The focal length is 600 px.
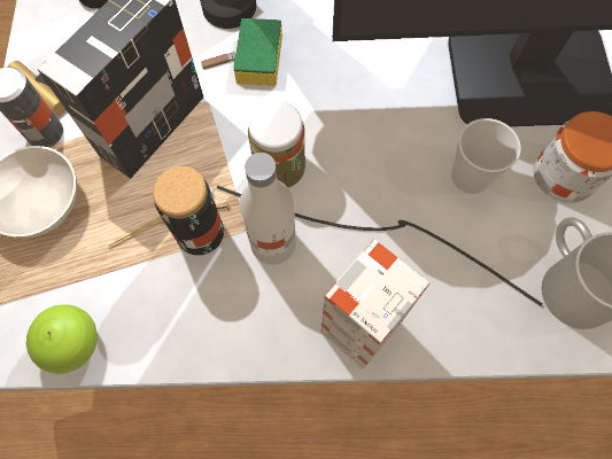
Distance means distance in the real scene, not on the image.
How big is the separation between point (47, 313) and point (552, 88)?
73.2 cm

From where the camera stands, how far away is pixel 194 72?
0.799 meters

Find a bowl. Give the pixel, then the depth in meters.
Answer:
(28,192), 0.808 meters

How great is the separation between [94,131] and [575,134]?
1.888 feet

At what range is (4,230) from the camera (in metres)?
0.759

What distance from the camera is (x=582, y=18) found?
75.2cm

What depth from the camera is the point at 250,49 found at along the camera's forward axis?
2.776 ft

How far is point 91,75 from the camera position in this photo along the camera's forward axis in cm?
62.6

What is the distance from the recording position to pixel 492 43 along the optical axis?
0.881m

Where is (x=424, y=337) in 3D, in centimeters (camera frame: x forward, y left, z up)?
(74.7, -14.2, -13.0)

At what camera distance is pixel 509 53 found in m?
0.875

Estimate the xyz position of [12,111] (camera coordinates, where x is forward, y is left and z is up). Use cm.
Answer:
(73.5, 37.5, 15.0)

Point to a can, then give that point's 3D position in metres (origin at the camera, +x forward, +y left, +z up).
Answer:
(23, 107), at (0.736, 0.361, 0.156)

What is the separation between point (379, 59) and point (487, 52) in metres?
0.156

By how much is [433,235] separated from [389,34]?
26.6 cm

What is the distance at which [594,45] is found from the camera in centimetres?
87.9
